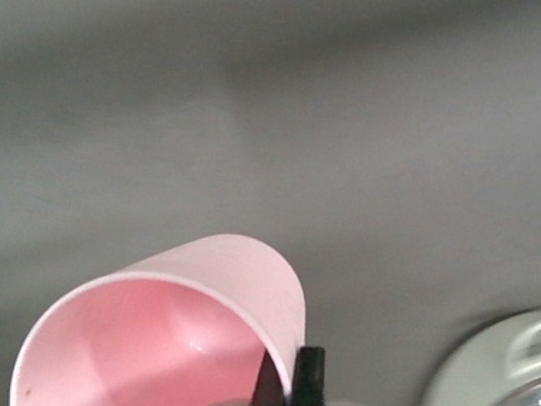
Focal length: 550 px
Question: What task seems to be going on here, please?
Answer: Gripping or moving a pink cup

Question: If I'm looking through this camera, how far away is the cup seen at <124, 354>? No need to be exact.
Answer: 18 cm

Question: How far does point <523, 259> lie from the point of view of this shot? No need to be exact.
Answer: 50 cm

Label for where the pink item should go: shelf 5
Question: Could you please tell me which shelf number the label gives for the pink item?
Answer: The label gives shelf 5.

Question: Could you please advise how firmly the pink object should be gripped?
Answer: Gently, without squeezing too hard.

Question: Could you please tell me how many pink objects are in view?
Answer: There is one pink object in view.

